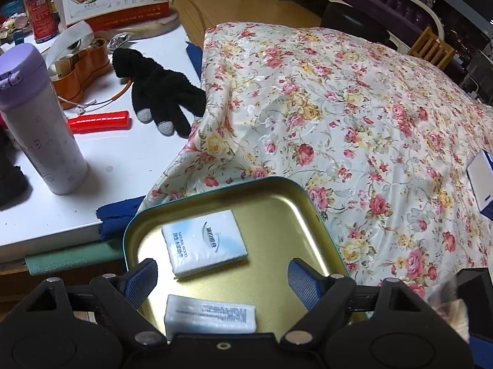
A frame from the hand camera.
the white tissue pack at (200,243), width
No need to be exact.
7 centimetres
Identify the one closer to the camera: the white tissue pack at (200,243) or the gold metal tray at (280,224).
the white tissue pack
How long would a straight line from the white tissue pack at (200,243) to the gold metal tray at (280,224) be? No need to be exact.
10 centimetres
